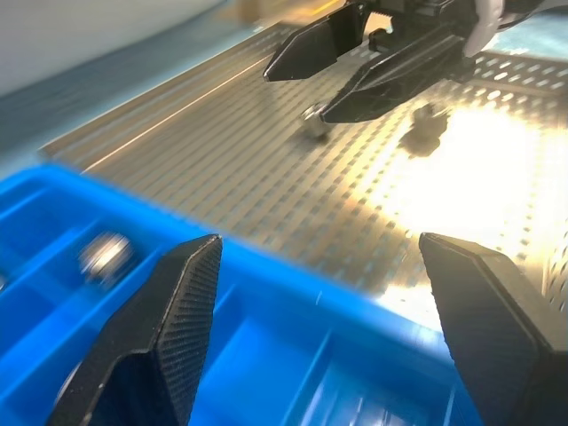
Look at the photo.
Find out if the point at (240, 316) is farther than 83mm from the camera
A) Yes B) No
A) Yes
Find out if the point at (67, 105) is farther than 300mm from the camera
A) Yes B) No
A) Yes
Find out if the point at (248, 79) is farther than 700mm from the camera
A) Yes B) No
B) No
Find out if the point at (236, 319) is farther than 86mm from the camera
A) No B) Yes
B) Yes
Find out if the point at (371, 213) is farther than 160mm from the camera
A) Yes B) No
A) Yes
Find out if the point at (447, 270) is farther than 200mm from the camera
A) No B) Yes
A) No
